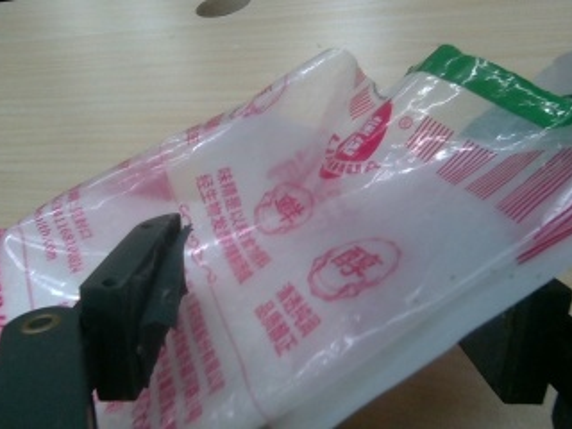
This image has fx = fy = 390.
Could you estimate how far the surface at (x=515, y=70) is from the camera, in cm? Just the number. 21.5
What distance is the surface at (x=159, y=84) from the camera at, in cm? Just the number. 26.7
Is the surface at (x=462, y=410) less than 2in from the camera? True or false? false
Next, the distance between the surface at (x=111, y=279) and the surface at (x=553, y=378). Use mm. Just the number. 80
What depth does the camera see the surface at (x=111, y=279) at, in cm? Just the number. 6.7
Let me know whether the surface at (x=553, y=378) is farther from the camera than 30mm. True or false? true
